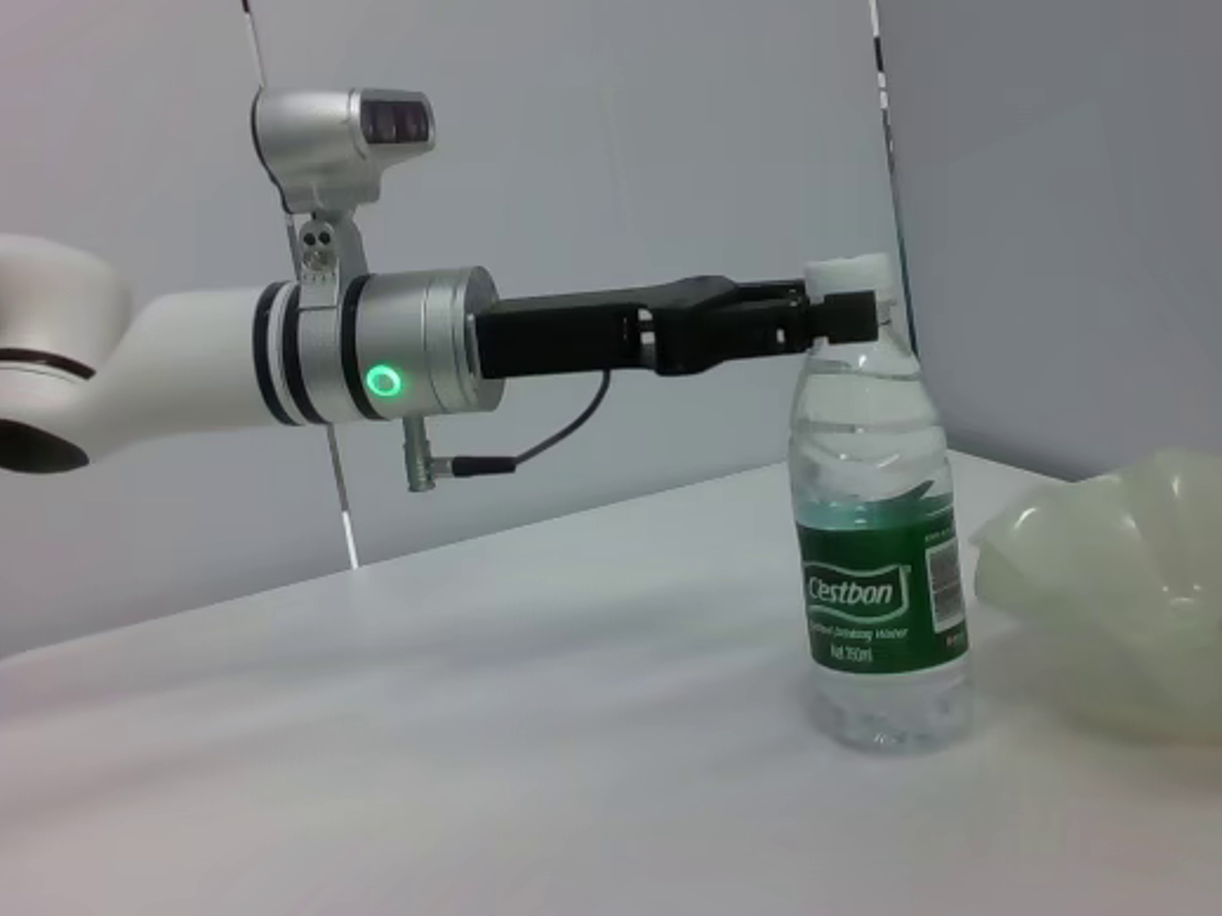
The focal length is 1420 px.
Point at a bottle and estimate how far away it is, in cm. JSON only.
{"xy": [869, 469], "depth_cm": 50.7}
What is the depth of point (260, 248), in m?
0.856
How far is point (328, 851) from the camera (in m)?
0.514
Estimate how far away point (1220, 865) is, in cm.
42.5
